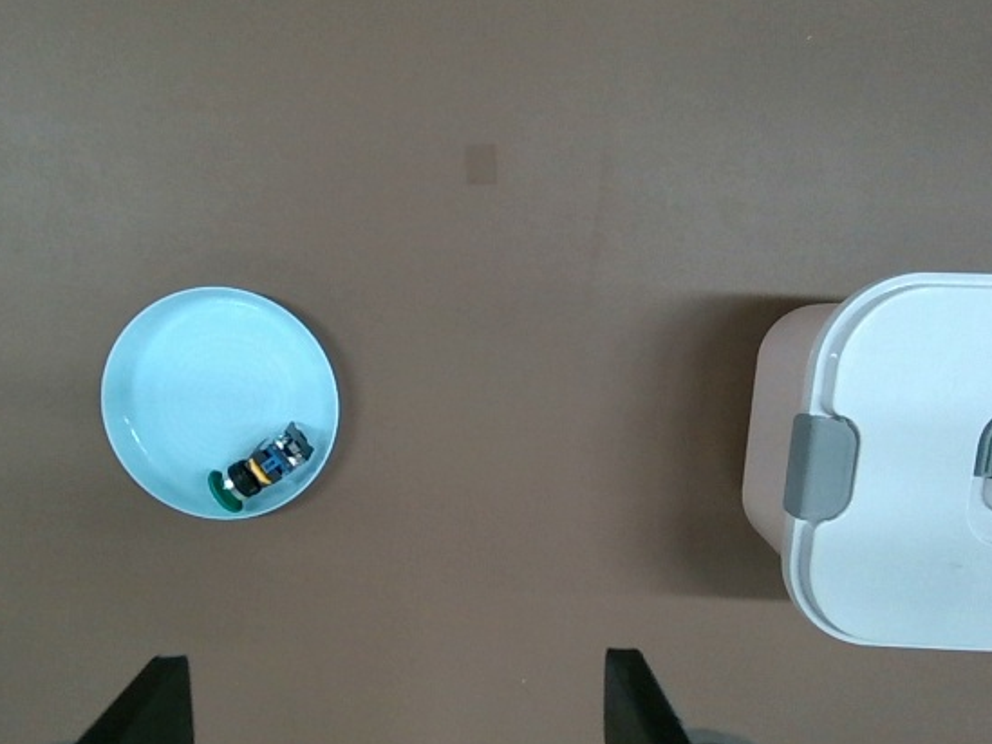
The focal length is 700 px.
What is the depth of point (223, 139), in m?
0.529
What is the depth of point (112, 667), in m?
0.604
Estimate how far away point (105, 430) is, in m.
0.567
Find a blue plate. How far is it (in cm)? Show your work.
Pixel: (214, 367)
Opposite edges: (102, 403), (338, 403)
Apparent span = 338 - 102 = 236 px
Real span ~ 18.7 cm
Distance from the camera = focal length * real span / apparent span = 700 * 18.7 / 236 = 55.5 cm
